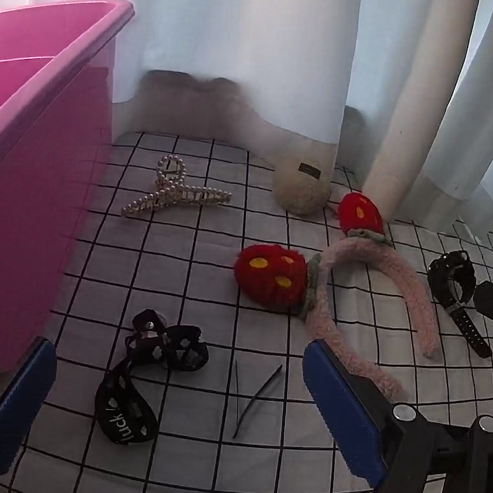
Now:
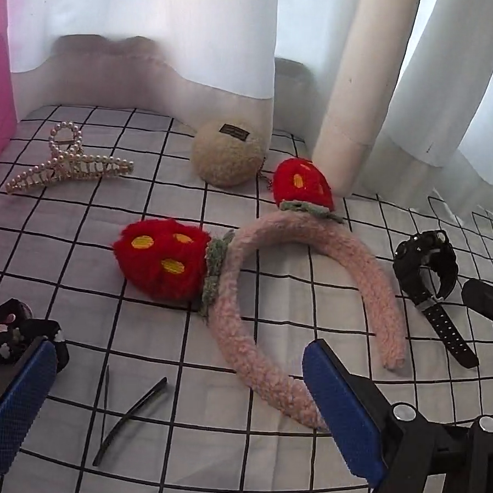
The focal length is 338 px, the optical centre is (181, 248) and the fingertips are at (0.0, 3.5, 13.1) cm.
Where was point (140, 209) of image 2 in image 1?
[239, 233]
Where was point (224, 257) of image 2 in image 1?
[317, 274]
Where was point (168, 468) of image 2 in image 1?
[284, 435]
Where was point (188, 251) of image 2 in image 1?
[294, 270]
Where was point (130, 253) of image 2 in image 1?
[249, 271]
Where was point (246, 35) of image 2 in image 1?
[323, 90]
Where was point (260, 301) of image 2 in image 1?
[337, 306]
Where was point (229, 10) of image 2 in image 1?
[313, 71]
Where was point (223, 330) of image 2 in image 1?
[322, 327]
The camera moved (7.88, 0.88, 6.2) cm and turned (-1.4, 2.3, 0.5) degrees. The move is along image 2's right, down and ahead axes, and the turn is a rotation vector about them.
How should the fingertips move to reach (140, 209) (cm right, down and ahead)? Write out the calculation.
In image 1: (239, 233)
Lens distortion: small
Corrected for the turn = (239, 233) rotated by (1.4, -2.3, -0.5) degrees = (225, 224)
Shift in x = 225 - 140 = 85 px
Pixels from centre = 225 - 181 = 44 px
Depth = (focal length · move right - pixels from centre · move ahead) / shift = (338 · 7.88 - 44 · 6.2) / 85 = (2663.44 - 272.8) / 85 = 2390.64 / 85 = 28.1 cm
Right of the camera = (x - centre x) · depth / focal length = (140 - 181) · 28.1 / 338 = -3.4 cm
Down from the camera = (y - centre y) · depth / focal length = (209 - 248) · 28.1 / 338 = -3.2 cm
From the fingertips = (right, down, depth) - fingertips = (-3.4, -3.2, 28.1) - (0.0, 3.5, 13.1) = (-3.4, -6.7, 15.0) cm
Between the fingers? no
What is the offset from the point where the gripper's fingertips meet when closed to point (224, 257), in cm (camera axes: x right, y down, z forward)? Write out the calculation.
In image 1: (317, 274)
Lens distortion: too large to triangulate
Depth ≈ 21.4 cm
Right of the camera = (x - centre x) · depth / focal length = (224 - 181) · 21.4 / 338 = 2.7 cm
Down from the camera = (y - centre y) · depth / focal length = (257 - 248) · 21.4 / 338 = 0.6 cm
From the fingertips = (right, down, depth) - fingertips = (2.7, 0.6, 21.4) - (0.0, 3.5, 13.1) = (2.7, -2.9, 8.3) cm
Between the fingers? no
